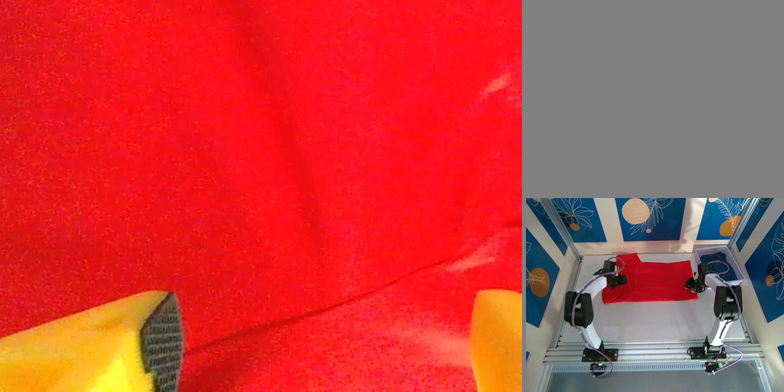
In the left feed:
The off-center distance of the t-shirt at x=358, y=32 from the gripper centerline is 1.1 centimeters to the right.
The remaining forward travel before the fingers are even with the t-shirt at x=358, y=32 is 10.5 centimeters.
